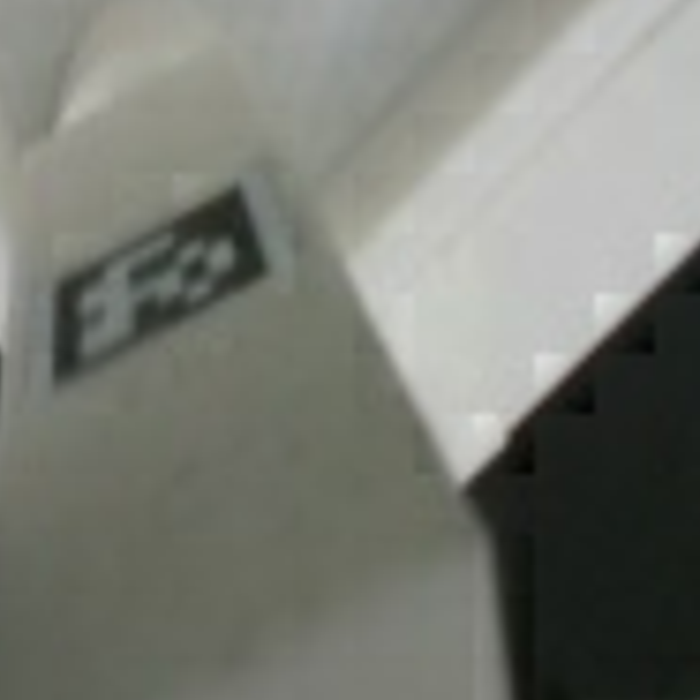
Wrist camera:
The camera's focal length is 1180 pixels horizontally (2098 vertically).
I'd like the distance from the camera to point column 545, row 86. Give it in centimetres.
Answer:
18.4 centimetres.
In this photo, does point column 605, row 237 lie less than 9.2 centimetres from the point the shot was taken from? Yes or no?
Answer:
No.
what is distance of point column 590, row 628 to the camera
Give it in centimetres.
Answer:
23.7 centimetres.
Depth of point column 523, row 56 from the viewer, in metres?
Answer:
0.188 metres.
